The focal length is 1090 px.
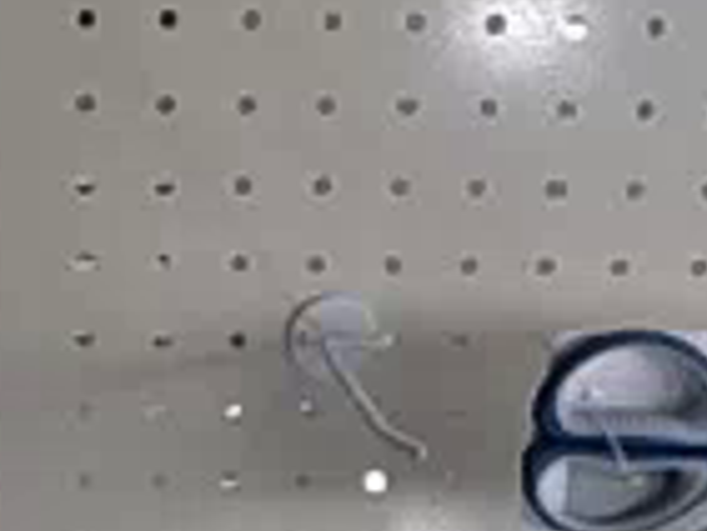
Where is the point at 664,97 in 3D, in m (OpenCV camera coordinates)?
(0.108, -0.059, 0.436)

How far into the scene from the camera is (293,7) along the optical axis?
1.311 ft

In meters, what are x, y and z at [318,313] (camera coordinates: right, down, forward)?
(-0.014, 0.018, 0.420)

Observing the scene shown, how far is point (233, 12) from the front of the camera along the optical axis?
395 millimetres

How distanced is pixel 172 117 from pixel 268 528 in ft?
0.547

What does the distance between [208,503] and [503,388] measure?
0.124m

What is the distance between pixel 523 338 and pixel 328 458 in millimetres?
88

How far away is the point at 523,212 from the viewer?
43.3 cm

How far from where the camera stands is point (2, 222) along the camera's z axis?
0.389m

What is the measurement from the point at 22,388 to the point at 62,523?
0.059m

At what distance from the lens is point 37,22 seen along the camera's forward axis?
0.380m

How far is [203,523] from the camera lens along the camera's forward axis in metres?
0.428

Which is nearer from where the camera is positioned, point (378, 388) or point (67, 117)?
point (67, 117)

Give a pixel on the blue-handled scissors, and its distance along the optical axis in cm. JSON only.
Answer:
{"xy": [644, 438], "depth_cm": 36.2}

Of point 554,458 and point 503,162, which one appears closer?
point 554,458

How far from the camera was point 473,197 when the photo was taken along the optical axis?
0.427m

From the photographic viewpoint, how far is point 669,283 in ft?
1.479

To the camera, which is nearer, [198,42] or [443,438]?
[198,42]
